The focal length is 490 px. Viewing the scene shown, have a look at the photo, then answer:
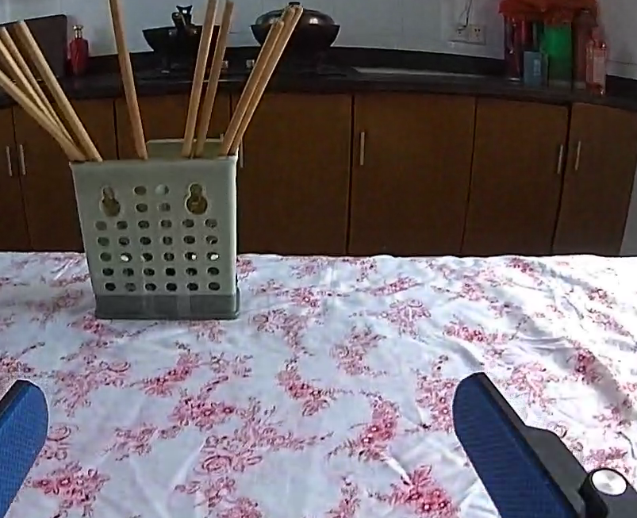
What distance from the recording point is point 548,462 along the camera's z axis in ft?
0.26

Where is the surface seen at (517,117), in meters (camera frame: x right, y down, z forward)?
(0.684, -0.463, 1.512)

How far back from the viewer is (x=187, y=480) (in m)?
0.25

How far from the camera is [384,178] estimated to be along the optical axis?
1562 millimetres

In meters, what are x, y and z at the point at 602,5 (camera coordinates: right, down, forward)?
(1.281, -1.064, 1.660)

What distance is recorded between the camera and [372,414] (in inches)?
12.24

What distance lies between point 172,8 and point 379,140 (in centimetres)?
105.8

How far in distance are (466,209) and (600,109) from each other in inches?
25.81

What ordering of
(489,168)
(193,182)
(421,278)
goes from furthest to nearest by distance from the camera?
(489,168) > (421,278) > (193,182)

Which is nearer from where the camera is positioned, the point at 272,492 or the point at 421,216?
the point at 272,492

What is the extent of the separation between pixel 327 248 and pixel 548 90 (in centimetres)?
97.2

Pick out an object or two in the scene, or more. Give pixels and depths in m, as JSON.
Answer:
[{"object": "pale green perforated utensil holder", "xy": [164, 242], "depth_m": 0.377}]

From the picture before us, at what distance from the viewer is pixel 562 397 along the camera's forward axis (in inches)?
12.69

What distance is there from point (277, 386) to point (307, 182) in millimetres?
1261

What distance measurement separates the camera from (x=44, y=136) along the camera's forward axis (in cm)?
139.8

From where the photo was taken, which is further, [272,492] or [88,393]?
[88,393]

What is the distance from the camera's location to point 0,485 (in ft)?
0.25

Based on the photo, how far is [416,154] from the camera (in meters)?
1.54
